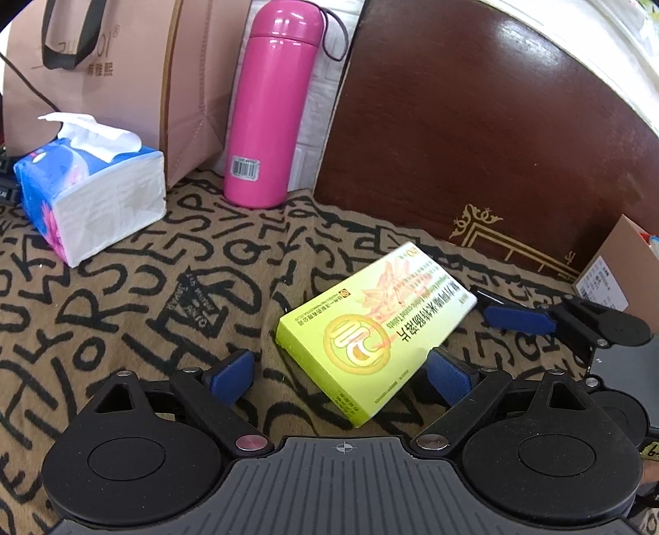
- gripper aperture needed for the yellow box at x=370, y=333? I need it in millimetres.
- 65 millimetres
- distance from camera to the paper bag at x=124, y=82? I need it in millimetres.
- 167 millimetres
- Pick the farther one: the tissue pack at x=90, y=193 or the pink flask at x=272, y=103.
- The pink flask
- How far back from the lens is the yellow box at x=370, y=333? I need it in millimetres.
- 160 millimetres
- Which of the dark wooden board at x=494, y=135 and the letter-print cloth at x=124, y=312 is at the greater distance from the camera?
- The dark wooden board
